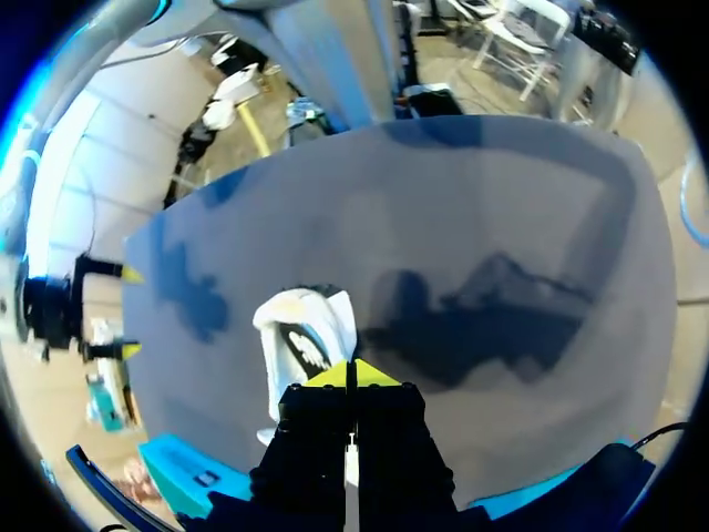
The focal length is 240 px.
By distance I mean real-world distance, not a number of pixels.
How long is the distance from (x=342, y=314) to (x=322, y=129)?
0.91 metres

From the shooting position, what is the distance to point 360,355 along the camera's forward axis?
29.3 cm

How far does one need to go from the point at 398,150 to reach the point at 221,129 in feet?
7.07

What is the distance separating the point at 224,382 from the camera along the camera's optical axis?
1.161ft

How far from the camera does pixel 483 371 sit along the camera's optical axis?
0.805 feet

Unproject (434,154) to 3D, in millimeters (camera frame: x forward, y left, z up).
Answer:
(296, -120, 170)

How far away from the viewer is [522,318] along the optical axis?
0.783 feet

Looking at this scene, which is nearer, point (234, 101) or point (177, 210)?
point (177, 210)

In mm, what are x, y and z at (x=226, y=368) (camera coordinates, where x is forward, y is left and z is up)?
(355, 228, -176)

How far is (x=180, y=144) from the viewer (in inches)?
61.79

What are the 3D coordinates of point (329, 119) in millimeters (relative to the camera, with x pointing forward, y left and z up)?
(693, 80, 533)

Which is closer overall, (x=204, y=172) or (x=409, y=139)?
(x=409, y=139)

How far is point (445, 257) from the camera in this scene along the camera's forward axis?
277mm

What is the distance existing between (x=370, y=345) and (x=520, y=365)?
0.21 m

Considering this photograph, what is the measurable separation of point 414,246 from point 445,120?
221mm

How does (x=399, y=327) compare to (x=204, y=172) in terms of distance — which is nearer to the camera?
(x=399, y=327)

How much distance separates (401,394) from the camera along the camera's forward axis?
0.270 ft

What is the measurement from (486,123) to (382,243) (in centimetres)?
27.0

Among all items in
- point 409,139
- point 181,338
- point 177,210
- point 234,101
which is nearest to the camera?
point 409,139

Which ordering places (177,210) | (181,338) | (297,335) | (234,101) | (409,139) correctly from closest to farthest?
(297,335) < (409,139) < (181,338) < (177,210) < (234,101)

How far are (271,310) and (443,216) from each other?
235 millimetres

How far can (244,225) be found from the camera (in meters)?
0.38

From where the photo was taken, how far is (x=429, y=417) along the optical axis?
25.6 cm
